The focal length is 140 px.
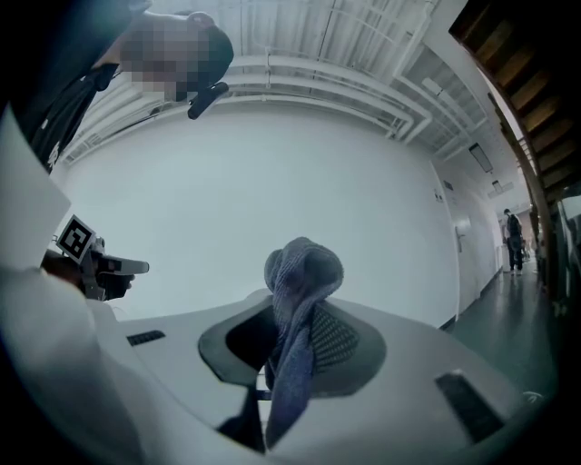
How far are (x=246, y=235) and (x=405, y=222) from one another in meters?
1.218

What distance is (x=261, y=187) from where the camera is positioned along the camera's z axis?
0.848 metres

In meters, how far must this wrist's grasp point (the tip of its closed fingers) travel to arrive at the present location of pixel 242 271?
0.674

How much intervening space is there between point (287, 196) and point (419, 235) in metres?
1.186

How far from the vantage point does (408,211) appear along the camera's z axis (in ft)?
3.256

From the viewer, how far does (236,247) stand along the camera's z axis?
0.730 m

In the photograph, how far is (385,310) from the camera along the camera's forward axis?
74.8cm

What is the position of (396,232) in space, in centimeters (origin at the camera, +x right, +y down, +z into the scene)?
(79.6, 2.6, 91.4)

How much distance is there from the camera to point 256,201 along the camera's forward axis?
0.819 metres

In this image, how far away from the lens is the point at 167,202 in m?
0.731

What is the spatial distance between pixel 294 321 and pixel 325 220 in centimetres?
79.8

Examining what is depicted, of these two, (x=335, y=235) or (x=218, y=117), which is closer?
(x=335, y=235)

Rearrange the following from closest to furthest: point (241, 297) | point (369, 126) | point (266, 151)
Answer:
point (241, 297), point (266, 151), point (369, 126)

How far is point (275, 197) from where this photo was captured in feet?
2.763

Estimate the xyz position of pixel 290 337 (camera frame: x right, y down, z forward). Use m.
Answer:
(-0.002, 0.079, 0.084)

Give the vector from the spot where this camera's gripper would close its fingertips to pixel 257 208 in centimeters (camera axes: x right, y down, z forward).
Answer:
(-21.1, -17.6, 70.1)

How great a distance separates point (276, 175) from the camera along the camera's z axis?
88.7cm

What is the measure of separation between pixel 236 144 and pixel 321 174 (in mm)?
696

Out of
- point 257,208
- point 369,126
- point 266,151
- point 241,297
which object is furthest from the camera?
point 369,126

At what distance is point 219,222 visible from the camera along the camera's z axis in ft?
2.462

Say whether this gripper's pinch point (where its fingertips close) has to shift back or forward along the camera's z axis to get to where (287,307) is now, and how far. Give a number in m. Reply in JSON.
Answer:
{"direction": "back", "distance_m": 0.019}

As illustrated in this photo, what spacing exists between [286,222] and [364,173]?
2.572 feet

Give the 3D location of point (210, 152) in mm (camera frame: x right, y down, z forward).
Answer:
(-637, -586, 873)

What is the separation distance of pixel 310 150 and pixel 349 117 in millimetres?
841

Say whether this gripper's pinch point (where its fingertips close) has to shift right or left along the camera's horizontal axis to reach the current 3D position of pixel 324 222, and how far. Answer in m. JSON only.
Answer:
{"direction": "right", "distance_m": 0.202}

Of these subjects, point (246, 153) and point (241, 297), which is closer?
point (241, 297)

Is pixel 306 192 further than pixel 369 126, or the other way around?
pixel 369 126
